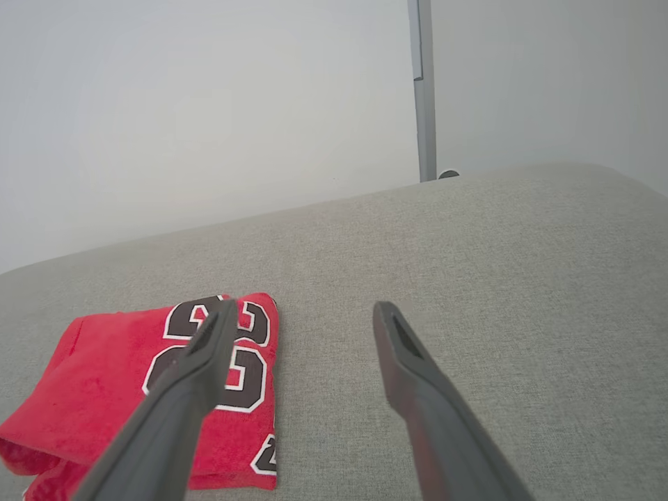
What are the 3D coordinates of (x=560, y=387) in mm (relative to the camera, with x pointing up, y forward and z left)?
(-88, 230, -144)

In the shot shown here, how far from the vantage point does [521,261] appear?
321mm

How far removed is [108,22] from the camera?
537 millimetres

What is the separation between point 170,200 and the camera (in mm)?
734

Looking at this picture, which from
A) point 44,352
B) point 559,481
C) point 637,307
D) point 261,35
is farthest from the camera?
point 261,35

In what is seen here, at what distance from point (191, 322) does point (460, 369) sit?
7.81 inches

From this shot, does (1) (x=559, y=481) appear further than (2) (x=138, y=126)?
No

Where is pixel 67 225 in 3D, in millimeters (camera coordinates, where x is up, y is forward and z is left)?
(60, 765, 645)

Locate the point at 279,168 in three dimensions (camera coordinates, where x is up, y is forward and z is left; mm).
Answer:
(168, 698, 113)

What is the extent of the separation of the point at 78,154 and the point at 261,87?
424mm

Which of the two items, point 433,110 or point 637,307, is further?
point 433,110

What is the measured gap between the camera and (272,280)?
362 mm

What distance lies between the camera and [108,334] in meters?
0.266

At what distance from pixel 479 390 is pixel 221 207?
64.4 centimetres

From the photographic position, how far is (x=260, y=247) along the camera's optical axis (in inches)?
16.62

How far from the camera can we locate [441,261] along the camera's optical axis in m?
0.335

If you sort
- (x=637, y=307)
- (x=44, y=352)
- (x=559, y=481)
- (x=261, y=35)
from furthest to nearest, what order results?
(x=261, y=35) → (x=44, y=352) → (x=637, y=307) → (x=559, y=481)

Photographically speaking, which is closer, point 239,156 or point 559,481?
point 559,481

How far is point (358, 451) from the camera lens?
0.221 meters

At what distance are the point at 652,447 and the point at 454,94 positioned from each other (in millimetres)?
649

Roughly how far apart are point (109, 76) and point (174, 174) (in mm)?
209

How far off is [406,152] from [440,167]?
134 mm

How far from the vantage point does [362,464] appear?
0.706 feet
